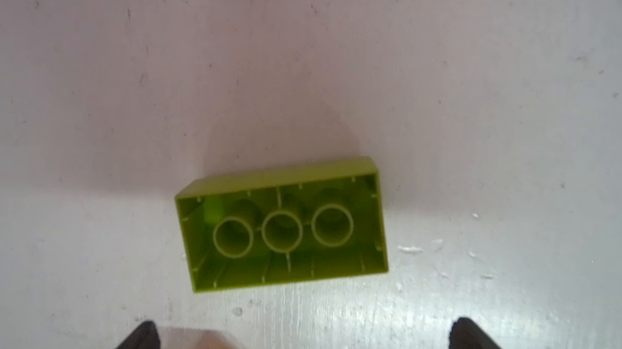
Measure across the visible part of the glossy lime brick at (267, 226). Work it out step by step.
Physical span ~ 6.4 cm
Edges: (183, 236), (382, 213)
Span in the image = sqrt((382 - 183)**2 + (236 - 213)**2) = 200 px
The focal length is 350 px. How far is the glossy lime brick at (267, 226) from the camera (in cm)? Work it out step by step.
Distance from the camera = focal length * physical span / span in the image = 350 * 6.4 / 200 = 11.2 cm
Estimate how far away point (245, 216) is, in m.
0.11
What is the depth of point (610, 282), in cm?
12.9
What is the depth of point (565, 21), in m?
0.12
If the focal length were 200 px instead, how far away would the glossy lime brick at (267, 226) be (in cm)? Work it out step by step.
Distance from the camera = focal length * physical span / span in the image = 200 * 6.4 / 200 = 6.4 cm
